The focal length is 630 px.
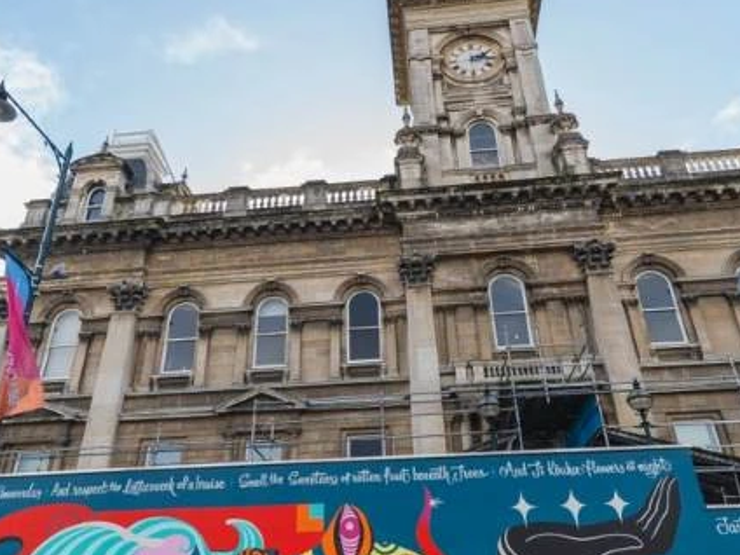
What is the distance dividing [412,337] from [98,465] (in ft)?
30.6

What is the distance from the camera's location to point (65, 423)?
1841cm

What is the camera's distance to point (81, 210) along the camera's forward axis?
2278 cm

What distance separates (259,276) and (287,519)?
9.91 meters

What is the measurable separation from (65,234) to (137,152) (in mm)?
7509

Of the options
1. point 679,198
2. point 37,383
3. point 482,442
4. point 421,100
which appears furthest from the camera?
point 421,100

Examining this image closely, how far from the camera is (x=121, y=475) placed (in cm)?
1219

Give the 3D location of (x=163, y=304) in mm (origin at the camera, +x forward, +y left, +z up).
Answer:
(20193, 6625, -862)

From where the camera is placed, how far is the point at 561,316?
59.2 feet

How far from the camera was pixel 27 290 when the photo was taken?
11.3 m

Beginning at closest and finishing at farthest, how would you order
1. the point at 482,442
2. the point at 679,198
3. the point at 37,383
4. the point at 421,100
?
the point at 37,383, the point at 482,442, the point at 679,198, the point at 421,100

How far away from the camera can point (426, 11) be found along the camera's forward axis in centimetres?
2624

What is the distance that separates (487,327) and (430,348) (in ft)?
6.13

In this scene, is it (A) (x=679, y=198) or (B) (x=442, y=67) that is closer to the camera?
(A) (x=679, y=198)

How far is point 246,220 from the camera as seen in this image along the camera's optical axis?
67.1 feet

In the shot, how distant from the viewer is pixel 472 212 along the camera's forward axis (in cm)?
1978

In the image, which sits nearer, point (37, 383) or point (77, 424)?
point (37, 383)

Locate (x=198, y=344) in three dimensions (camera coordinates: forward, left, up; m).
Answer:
(19.42, 5.29, -2.06)

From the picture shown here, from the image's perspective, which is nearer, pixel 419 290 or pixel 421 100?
pixel 419 290

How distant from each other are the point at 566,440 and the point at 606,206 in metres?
7.31

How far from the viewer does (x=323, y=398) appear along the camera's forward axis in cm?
1780

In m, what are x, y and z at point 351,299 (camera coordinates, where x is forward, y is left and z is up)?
(19.54, 0.59, -0.67)

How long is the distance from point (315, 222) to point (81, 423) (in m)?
9.12
